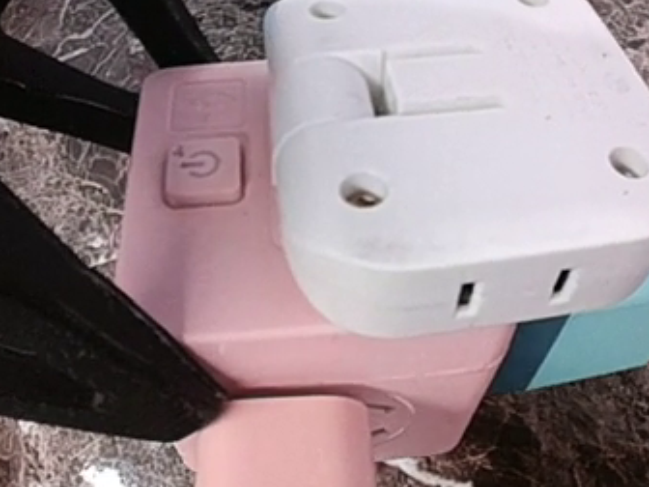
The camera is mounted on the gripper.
Is the point at x=580, y=265 less than 2 inches out from the lens?
1. Yes
2. No
2

Is the point at x=253, y=389 less than 2 inches out from the lens?
1. No
2. Yes
1

Is the point at x=628, y=70 less than 8 inches out from the lens?
1. No
2. Yes
2

Is the point at x=62, y=393 less than 6.3 inches out from the lens?
1. Yes
2. No
1

Is the point at x=107, y=196 less than 23 inches out from the lens?
1. Yes
2. No
1

Is the point at x=474, y=244 less than 2 inches out from the lens?
1. Yes
2. No
2

How far does the point at x=140, y=165 lie from the point of view of this shot?
1. 18 inches
2. 2 inches
3. 9 inches
4. 4 inches
4

